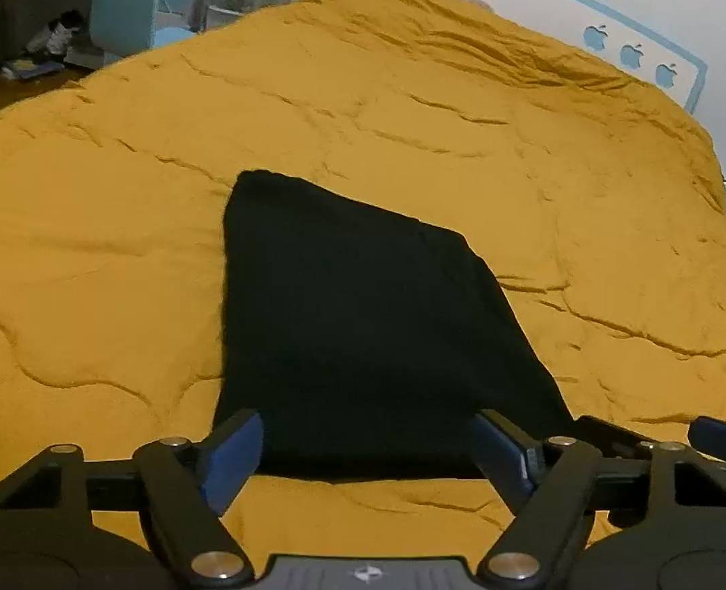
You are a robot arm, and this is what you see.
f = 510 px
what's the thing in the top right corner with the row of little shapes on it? It's a white panel with light blue trim and three blue apple shapes, and it looks like a headboard or footboard.
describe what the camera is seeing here A gripper with two blue-padded fingers is over a folded piece of black fabric lying on a wrinkled mustard-yellow quilted cover, with a white and light blue panel behind it and some clutter at the top left.
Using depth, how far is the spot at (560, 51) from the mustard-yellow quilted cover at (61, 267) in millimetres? I get 1710mm.
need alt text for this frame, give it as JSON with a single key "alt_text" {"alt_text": "Gripper's view of folded black cloth on a mustard-yellow quilted bed cover"}
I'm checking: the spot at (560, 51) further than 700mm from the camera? Yep.
